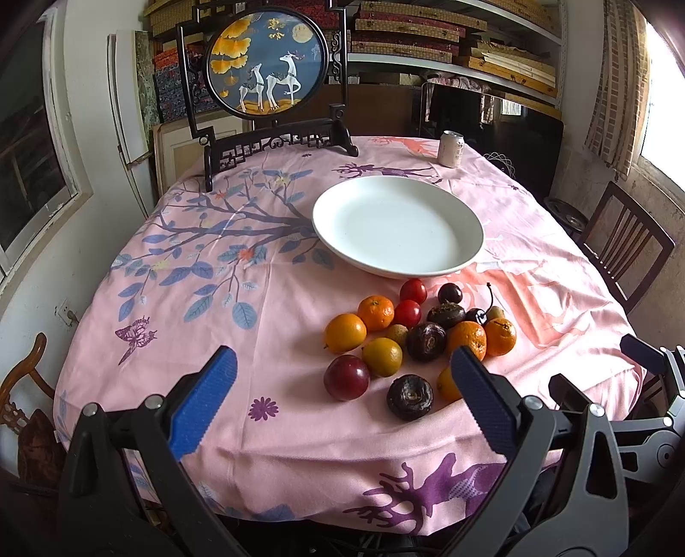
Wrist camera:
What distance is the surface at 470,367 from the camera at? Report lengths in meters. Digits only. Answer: 0.091
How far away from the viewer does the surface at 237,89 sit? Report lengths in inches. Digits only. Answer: 17.9
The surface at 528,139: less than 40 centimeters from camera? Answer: No.
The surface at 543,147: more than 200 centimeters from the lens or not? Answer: No.
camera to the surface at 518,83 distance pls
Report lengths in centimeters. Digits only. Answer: 94.5
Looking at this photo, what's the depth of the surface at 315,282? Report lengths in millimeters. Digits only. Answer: 317
